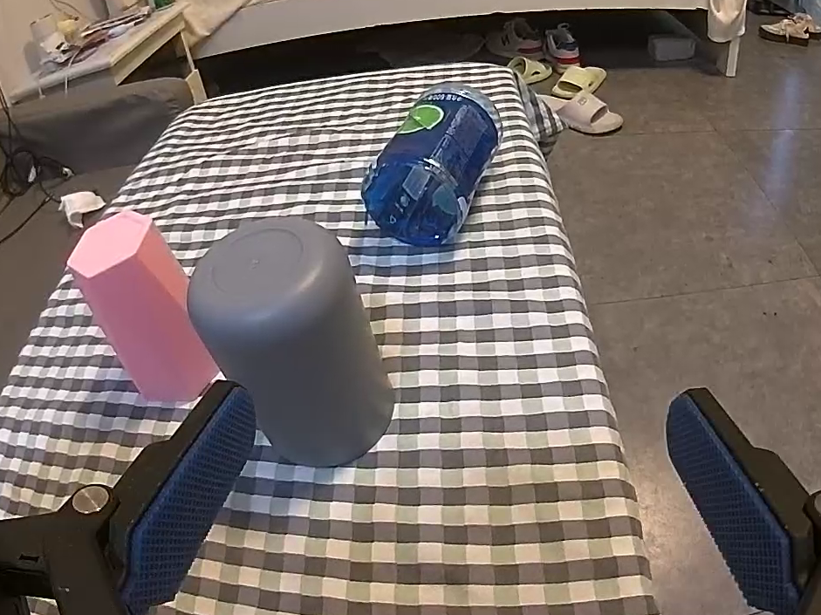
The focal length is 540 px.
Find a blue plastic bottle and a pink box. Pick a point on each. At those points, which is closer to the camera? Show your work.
Blue plastic bottle: pixel (417, 193), depth ≈ 33.2 cm
Pink box: pixel (131, 279), depth ≈ 22.8 cm
Comparison: 22.8 < 33.2
Closer to the camera: pink box
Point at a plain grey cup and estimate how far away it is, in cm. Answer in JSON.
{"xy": [277, 311], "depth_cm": 18.6}
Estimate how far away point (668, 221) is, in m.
1.148
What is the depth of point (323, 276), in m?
0.197
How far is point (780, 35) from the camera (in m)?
2.002
